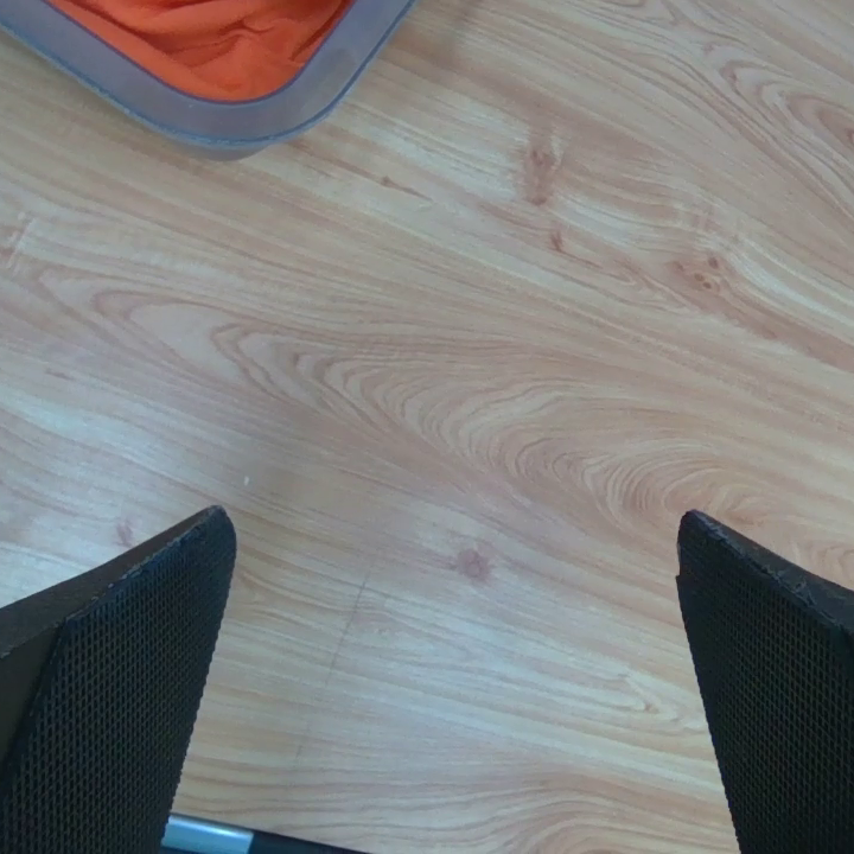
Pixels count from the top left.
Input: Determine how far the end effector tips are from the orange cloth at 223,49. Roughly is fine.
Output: 21 centimetres.
